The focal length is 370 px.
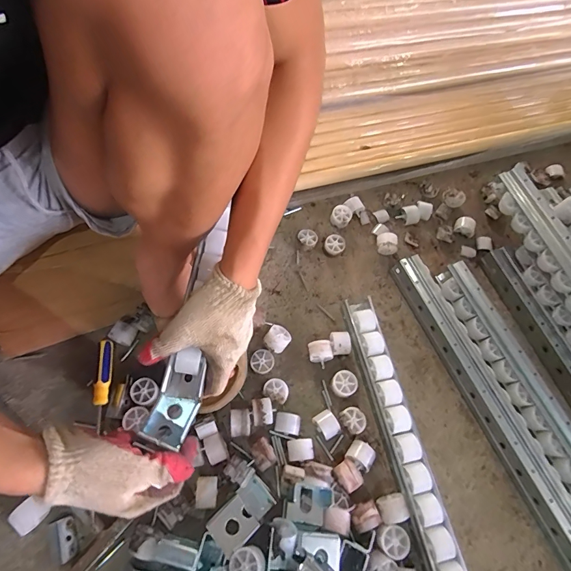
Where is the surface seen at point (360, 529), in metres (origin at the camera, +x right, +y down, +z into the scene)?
(0.091, 0.299, 0.462)

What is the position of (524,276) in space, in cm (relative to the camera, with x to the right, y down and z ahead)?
(38.9, -1.6, 61.5)

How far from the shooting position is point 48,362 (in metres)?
0.513

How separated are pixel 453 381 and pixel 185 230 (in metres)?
0.464

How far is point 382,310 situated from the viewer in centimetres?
61.8

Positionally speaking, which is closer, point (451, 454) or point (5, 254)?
point (5, 254)

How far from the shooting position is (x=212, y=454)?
1.556 feet

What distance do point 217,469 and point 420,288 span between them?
1.320 ft

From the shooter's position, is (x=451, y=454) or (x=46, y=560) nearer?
(x=46, y=560)

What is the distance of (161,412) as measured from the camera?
0.404 m

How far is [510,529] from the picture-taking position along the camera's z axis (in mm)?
508

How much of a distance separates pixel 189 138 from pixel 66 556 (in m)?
0.491

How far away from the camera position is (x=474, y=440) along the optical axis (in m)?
0.552

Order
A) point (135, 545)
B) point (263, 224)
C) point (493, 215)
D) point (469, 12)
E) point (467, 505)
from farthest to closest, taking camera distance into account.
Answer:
point (469, 12), point (493, 215), point (467, 505), point (135, 545), point (263, 224)

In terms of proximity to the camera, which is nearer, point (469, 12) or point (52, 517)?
point (52, 517)

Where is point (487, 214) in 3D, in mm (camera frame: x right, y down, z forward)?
(394, -140, 731)

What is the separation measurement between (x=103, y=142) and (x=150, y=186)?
44mm

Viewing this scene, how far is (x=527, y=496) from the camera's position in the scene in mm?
520

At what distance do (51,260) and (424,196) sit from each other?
66.8cm

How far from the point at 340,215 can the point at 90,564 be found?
598 mm

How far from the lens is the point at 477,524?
1.654 feet

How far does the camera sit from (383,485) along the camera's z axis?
511mm

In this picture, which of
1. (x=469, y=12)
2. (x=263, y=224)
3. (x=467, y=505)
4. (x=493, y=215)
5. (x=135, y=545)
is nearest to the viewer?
(x=263, y=224)
